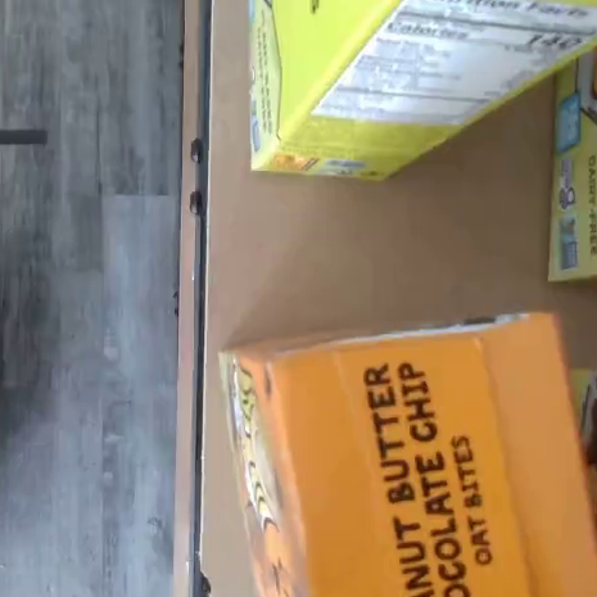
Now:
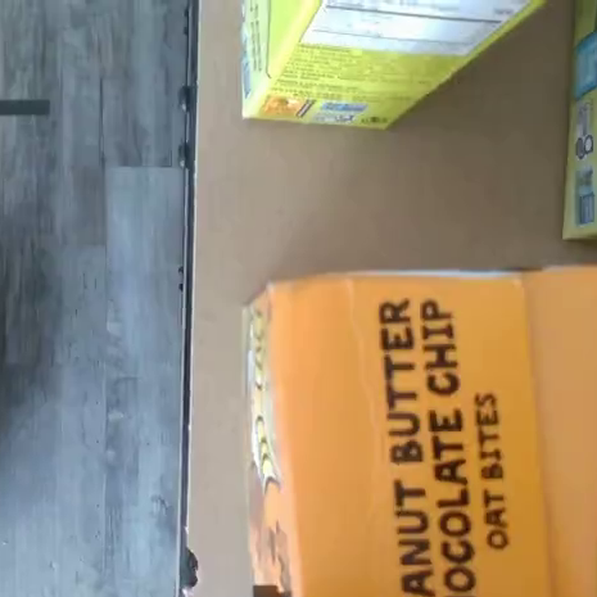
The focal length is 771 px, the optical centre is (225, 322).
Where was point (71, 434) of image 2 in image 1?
[68, 457]
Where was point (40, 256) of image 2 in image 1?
[38, 281]
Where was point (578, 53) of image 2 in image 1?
[560, 111]
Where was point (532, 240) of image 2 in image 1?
[518, 282]
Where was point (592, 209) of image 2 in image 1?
[575, 255]
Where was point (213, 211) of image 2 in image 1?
[224, 256]
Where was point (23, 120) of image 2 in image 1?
[21, 149]
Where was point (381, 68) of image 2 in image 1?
[381, 134]
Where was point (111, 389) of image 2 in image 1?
[107, 413]
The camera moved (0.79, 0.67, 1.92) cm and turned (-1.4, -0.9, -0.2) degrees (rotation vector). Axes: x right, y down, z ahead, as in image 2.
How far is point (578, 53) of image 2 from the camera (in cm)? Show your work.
Match in image 1: (560, 111)
Lens distortion: small
Corrected for the turn = (560, 111) rotated by (1.4, 0.9, 0.2) degrees = (578, 90)
Parallax in y = 90 - 53 = 37 px
Pixels from centre = 90 - 322 = -232 px
Depth = (focal length × move down - pixels from centre × move ahead) / parallax = (771 × 0.67 - (-232) × 1.92) / 37 = (516.57 - (-445.44)) / 37 = 962.01 / 37 = 26.0 cm
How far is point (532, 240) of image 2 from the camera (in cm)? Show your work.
Match in image 1: (518, 282)
Lens distortion: small
Corrected for the turn = (518, 282) rotated by (1.4, 0.9, 0.2) degrees = (533, 264)
Parallax in y = 264 - 240 = 24 px
Pixels from centre = 264 - 322 = -58 px
Depth = (focal length × move down - pixels from centre × move ahead) / parallax = (771 × 0.67 - (-58) × 1.92) / 24 = (516.57 - (-111.36)) / 24 = 627.93 / 24 = 26.2 cm
